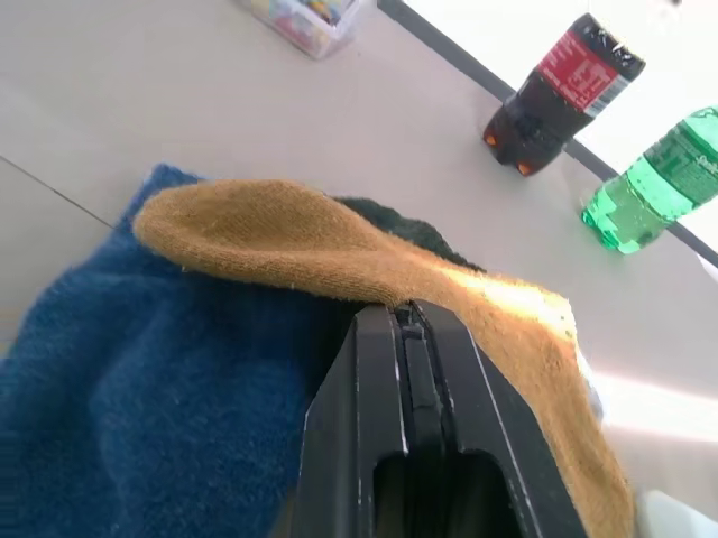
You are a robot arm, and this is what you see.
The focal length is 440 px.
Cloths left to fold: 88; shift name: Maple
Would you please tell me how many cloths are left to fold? 88 cloths
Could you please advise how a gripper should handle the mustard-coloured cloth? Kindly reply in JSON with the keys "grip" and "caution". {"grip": "Pinch a raised fold firmly between the fingers", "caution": "Lift slowly so that the fabric beneath is not dragged along"}
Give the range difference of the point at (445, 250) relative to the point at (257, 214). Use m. I'd say 0.073m.
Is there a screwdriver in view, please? No, I'm afraid there is no screwdriver in view.
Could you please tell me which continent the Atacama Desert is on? South America
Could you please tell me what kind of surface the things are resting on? A smooth, pale, greyish surface
